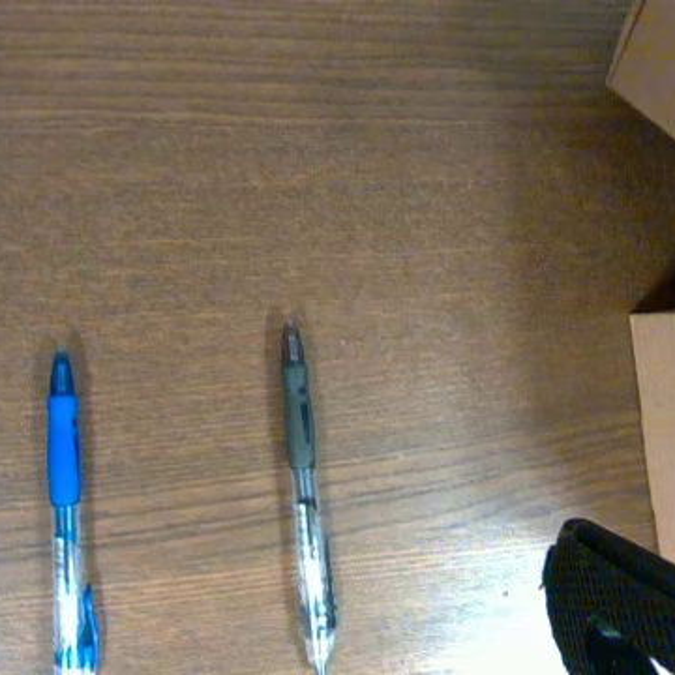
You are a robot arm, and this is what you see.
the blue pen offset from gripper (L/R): 70 millimeters to the left
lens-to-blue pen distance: 230 millimeters
